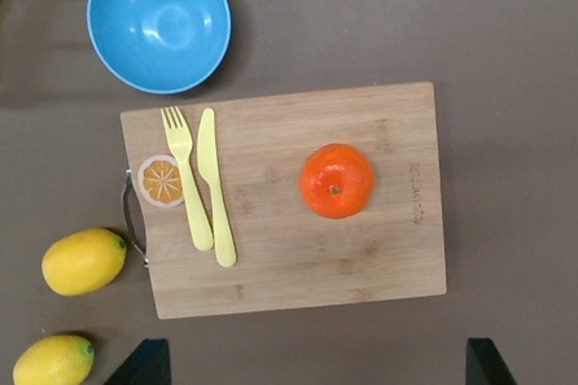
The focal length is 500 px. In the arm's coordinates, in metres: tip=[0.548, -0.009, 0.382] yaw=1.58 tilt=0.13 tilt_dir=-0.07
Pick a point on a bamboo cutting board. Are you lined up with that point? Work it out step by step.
Bamboo cutting board: at (302, 258)
Where the gripper would land: (344, 142)
Error right in the picture ≈ -0.049 m
Error up in the picture ≈ -0.132 m
Picture right, in the arm's axes = (cos(yaw), sin(yaw)) = (cos(1.58), sin(1.58)) = (-0.009, 1.000)
Picture up, in the arm's axes = (-sin(yaw), cos(yaw)) = (-1.000, -0.009)
Move = error right × picture right + error up × picture up = -0.049 × (-0.009, 1.000) + (-0.132) × (-1.000, -0.009) = (0.132, -0.048) m
New position = tip + move = (0.548, -0.009) + (0.132, -0.048) = (0.680, -0.057) m
Distance to move = √(0.132² + (-0.048)²) = 0.140 m
Lined up (within 0.02 m)? 0.140 ≥ 0.02, so no
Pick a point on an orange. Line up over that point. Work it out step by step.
Orange: at (337, 179)
Where the gripper would land: (344, 142)
Error right in the picture ≈ -0.006 m
Error up in the picture ≈ -0.028 m
Picture right, in the arm's axes = (cos(yaw), sin(yaw)) = (cos(1.58), sin(1.58)) = (-0.009, 1.000)
Picture up, in the arm's axes = (-sin(yaw), cos(yaw)) = (-1.000, -0.009)
Move = error right × picture right + error up × picture up = -0.006 × (-0.009, 1.000) + (-0.028) × (-1.000, -0.009) = (0.028, -0.006) m
New position = tip + move = (0.548, -0.009) + (0.028, -0.006) = (0.576, -0.015) m
Distance to move = √(0.028² + (-0.006)²) = 0.029 m
Lined up already (within 0.02 m)? 0.029 ≥ 0.02, so no
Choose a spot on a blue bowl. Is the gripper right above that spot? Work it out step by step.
Blue bowl: at (158, 8)
Where the gripper would land: (344, 142)
Error right in the picture ≈ -0.186 m
Error up in the picture ≈ 0.138 m
Picture right, in the arm's axes = (cos(yaw), sin(yaw)) = (cos(1.58), sin(1.58)) = (-0.009, 1.000)
Picture up, in the arm's axes = (-sin(yaw), cos(yaw)) = (-1.000, -0.009)
Move = error right × picture right + error up × picture up = -0.186 × (-0.009, 1.000) + 0.138 × (-1.000, -0.009) = (-0.136, -0.187) m
New position = tip + move = (0.548, -0.009) + (-0.136, -0.187) = (0.412, -0.196) m
Distance to move = √((-0.136)² + (-0.187)²) = 0.231 m
Lined up (within 0.02 m)? 0.231 ≥ 0.02, so no
